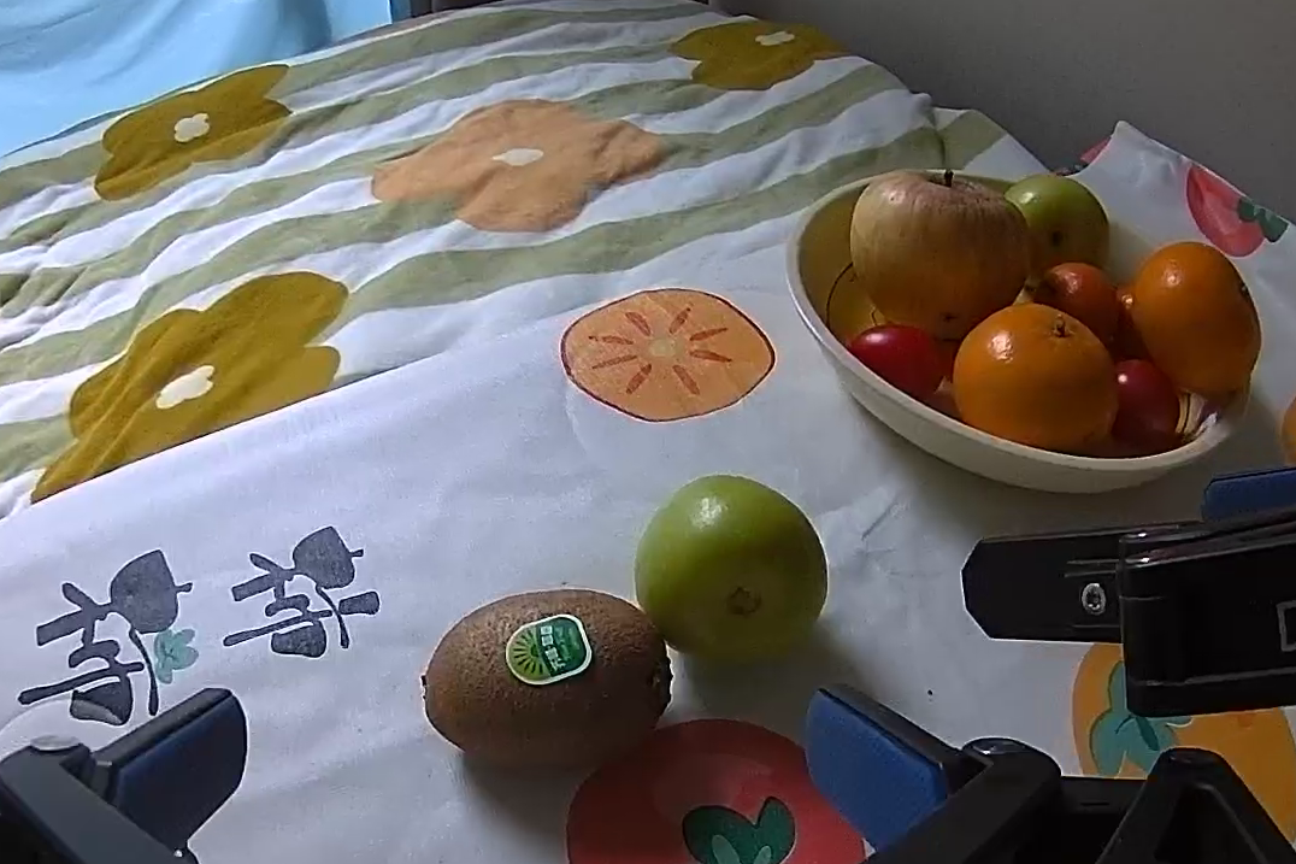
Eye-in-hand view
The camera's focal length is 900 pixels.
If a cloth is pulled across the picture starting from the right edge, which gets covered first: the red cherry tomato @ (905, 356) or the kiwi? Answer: the red cherry tomato
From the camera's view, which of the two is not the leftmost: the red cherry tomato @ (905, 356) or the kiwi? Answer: the red cherry tomato
